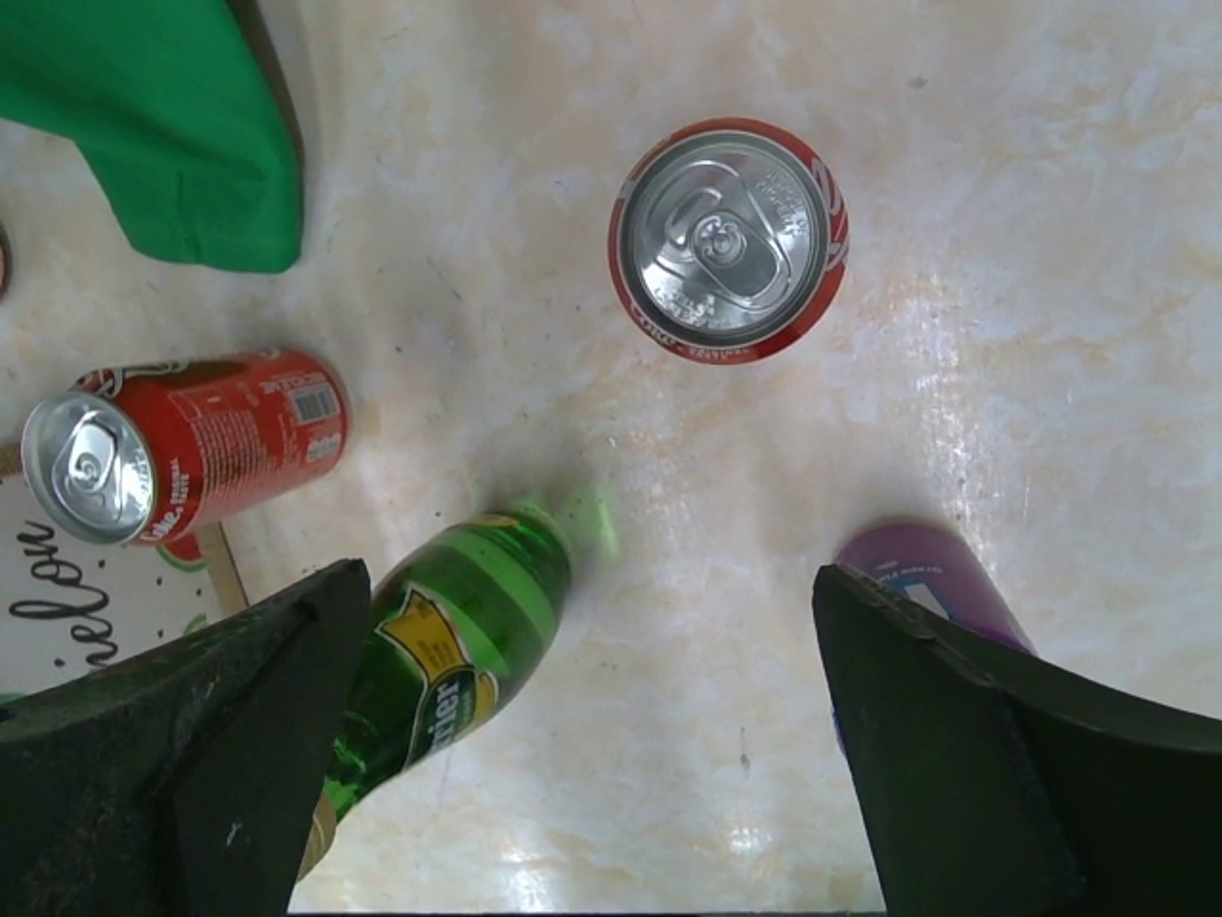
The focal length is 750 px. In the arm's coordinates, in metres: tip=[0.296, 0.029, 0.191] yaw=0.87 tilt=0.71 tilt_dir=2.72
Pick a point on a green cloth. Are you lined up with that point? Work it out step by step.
Green cloth: at (155, 85)
Where the gripper would land if lowered straight down: (694, 431)
Gap right in the image ≈ -0.209 m
Gap up in the image ≈ 0.136 m
Image right, in the arm's axes = (cos(yaw), sin(yaw)) = (cos(0.87), sin(0.87)) = (0.645, 0.764)
Image up, in the arm's axes = (-sin(yaw), cos(yaw)) = (-0.764, 0.645)
Move = gap right × image right + gap up × image up = -0.209 × (0.645, 0.764) + 0.136 × (-0.764, 0.645) = (-0.239, -0.072) m
Target = tip + move = (0.296, 0.029) + (-0.239, -0.072) = (0.057, -0.043) m
Length of the move = √((-0.239)² + (-0.072)²) = 0.250 m
Lined up (within 0.02 m)? 0.250 ≥ 0.02, so no
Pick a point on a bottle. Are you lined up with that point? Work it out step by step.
Bottle: at (468, 610)
Where the gripper would land if lowered straight down: (694, 431)
Gap right in the image ≈ -0.066 m
Gap up in the image ≈ -0.050 m
Image right, in the arm's axes = (cos(yaw), sin(yaw)) = (cos(0.87), sin(0.87)) = (0.645, 0.764)
Image up, in the arm's axes = (-sin(yaw), cos(yaw)) = (-0.764, 0.645)
Move = gap right × image right + gap up × image up = -0.066 × (0.645, 0.764) + (-0.050) × (-0.764, 0.645) = (-0.004, -0.083) m
Target = tip + move = (0.296, 0.029) + (-0.004, -0.083) = (0.292, -0.054) m
Length of the move = √((-0.004)² + (-0.083)²) = 0.083 m
Lined up (within 0.02 m)? 0.083 ≥ 0.02, so no
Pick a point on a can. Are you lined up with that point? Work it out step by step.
Can: at (146, 453)
Where the gripper would land if lowered straight down: (694, 431)
Gap right in the image ≈ -0.168 m
Gap up in the image ≈ 0.004 m
Image right, in the arm's axes = (cos(yaw), sin(yaw)) = (cos(0.87), sin(0.87)) = (0.645, 0.764)
Image up, in the arm's axes = (-sin(yaw), cos(yaw)) = (-0.764, 0.645)
Move = gap right × image right + gap up × image up = -0.168 × (0.645, 0.764) + 0.004 × (-0.764, 0.645) = (-0.111, -0.126) m
Target = tip + move = (0.296, 0.029) + (-0.111, -0.126) = (0.185, -0.097) m
Length of the move = √((-0.111)² + (-0.126)²) = 0.168 m
Lined up (within 0.02 m)? 0.168 ≥ 0.02, so no
